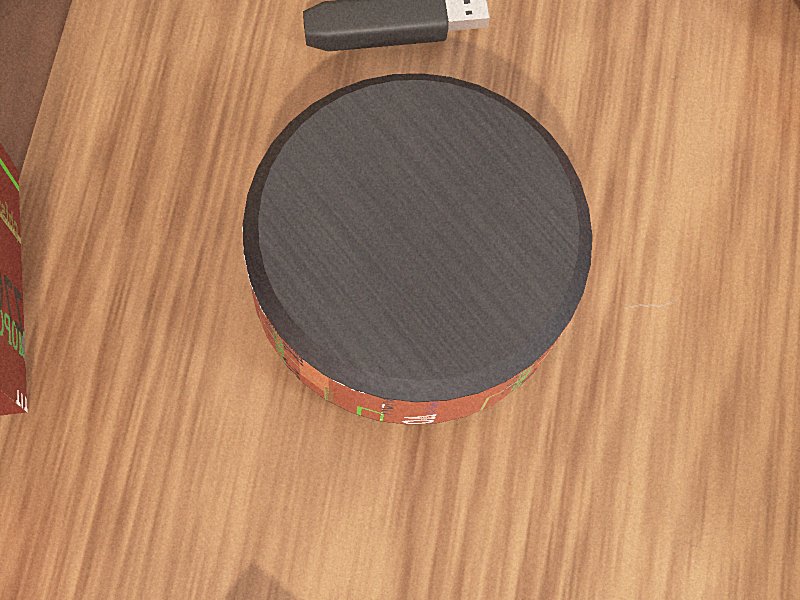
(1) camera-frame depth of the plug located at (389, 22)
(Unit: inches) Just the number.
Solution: 12.6
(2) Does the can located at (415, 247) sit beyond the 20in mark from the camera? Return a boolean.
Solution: False
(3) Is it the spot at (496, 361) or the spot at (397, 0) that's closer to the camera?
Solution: spot at (496, 361)
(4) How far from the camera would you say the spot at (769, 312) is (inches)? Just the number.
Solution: 12.2
